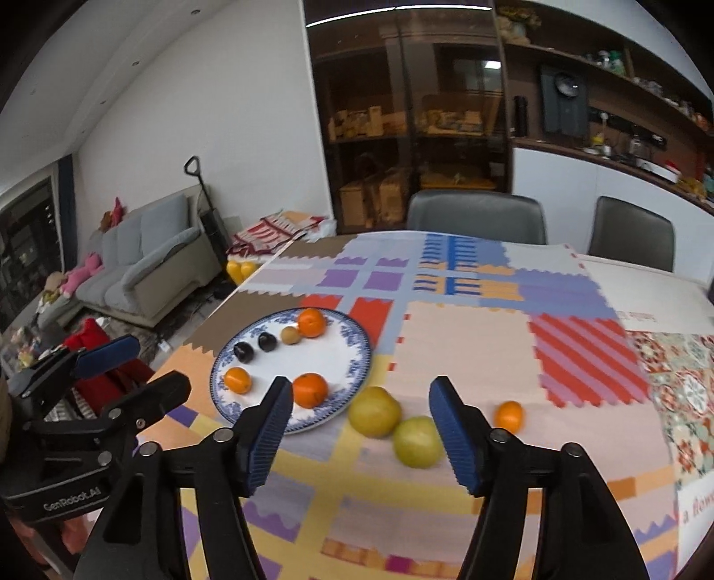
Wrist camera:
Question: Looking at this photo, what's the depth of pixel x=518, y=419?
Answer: ~21.5 centimeters

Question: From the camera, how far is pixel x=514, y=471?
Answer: ~5.8 centimeters

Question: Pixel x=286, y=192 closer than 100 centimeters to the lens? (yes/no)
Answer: no

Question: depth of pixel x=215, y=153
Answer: ~156.9 centimeters

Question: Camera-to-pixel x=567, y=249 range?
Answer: ~53.1 centimeters

